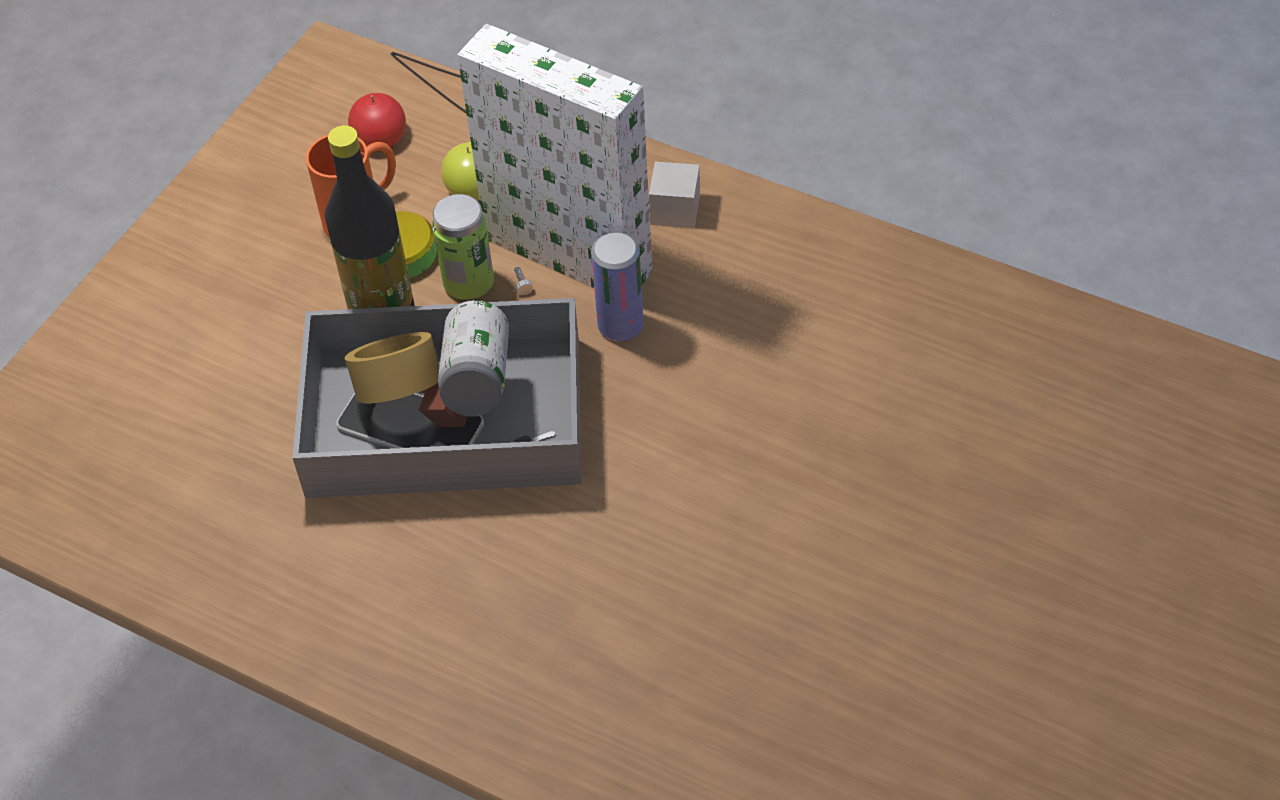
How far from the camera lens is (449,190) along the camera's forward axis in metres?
2.324

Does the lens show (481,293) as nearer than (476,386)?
No

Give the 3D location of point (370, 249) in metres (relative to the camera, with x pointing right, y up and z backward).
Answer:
(-0.291, 0.162, -2.090)

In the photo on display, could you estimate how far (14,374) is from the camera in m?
2.216

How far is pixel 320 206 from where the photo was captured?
7.492 feet

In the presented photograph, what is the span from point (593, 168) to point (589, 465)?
12.66 inches

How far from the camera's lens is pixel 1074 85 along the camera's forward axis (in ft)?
12.043

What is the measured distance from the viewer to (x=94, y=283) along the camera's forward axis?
2.295m

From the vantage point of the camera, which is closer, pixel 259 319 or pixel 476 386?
pixel 476 386

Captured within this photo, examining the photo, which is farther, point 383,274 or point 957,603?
point 383,274

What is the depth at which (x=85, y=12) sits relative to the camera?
12.799 ft

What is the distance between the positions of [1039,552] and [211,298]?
993 mm

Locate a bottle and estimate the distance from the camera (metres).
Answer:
[364, 232], 2.070 metres

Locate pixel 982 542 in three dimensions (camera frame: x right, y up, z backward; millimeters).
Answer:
(359, -149, -2031)

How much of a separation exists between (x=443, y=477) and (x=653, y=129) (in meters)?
1.692

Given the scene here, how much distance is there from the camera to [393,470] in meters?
2.062

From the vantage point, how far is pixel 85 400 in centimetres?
219.0

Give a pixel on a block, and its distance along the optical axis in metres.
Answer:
[674, 194], 2.272 metres

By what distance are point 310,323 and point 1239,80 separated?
219.0cm
